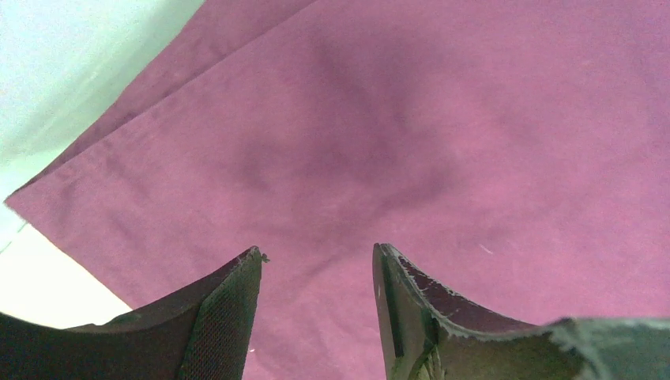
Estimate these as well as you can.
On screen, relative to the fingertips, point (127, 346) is lower.
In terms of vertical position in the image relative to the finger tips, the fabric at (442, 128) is further up.
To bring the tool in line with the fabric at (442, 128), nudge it right.
